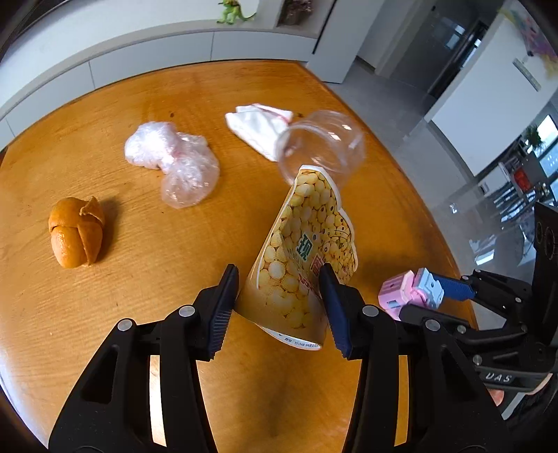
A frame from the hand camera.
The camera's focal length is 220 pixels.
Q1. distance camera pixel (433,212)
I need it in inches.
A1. It's about 39.1 inches away.

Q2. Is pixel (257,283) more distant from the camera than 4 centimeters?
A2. Yes

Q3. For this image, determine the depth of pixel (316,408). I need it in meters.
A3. Around 0.143 meters.

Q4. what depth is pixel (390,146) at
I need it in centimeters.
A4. Roughly 111.9 centimeters.

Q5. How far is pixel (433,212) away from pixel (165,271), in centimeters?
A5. 127.7 centimeters

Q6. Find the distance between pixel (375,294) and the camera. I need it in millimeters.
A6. I'd say 211 millimeters.

